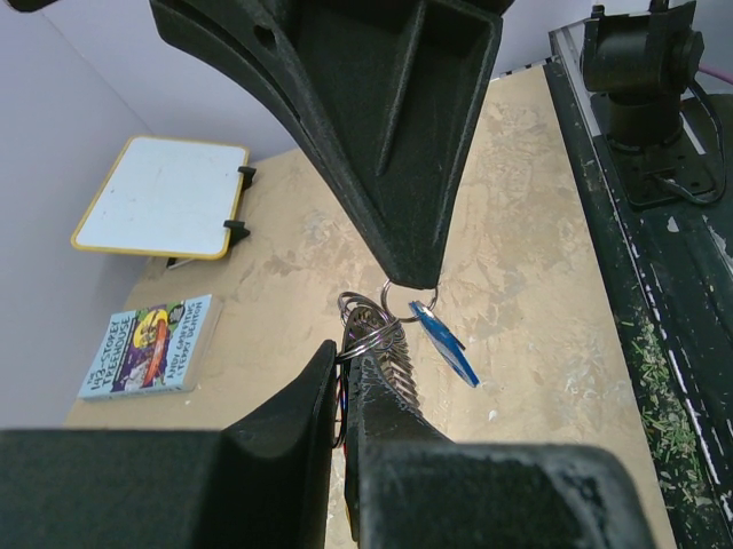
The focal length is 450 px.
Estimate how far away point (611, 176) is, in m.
0.47
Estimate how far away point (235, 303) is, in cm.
61.1
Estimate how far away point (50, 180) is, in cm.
67.5
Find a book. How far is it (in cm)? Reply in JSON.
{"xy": [151, 351], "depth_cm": 59.3}
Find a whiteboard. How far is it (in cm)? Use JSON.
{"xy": [166, 199], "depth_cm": 70.5}
